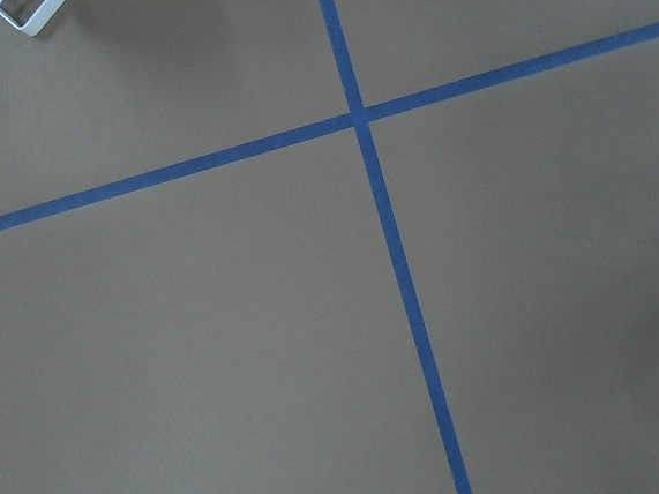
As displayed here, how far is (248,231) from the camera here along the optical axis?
1.225ft

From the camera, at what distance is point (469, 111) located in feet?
1.18

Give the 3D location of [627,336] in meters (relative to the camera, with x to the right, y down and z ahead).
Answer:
(0.201, 0.060, 0.361)

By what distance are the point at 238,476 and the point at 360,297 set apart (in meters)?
0.15

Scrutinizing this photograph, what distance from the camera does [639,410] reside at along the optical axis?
1.191 feet

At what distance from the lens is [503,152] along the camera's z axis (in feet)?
1.18

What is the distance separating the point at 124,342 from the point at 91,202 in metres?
0.10

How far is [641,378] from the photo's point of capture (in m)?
0.36

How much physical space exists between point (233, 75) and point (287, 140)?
58 mm

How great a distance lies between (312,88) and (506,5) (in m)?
0.14

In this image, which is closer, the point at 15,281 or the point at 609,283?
the point at 609,283

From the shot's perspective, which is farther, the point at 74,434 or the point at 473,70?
the point at 74,434

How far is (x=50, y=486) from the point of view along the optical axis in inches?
15.42

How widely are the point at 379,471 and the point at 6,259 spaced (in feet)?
1.00

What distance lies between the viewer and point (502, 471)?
37.1 cm

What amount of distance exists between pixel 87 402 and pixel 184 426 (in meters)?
0.07

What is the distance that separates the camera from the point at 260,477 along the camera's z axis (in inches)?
15.01

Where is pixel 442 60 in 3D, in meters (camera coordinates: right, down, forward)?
(0.076, -0.126, 0.360)

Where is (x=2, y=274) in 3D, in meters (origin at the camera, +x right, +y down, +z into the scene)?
(-0.234, 0.019, 0.386)

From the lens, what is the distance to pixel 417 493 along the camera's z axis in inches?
14.76
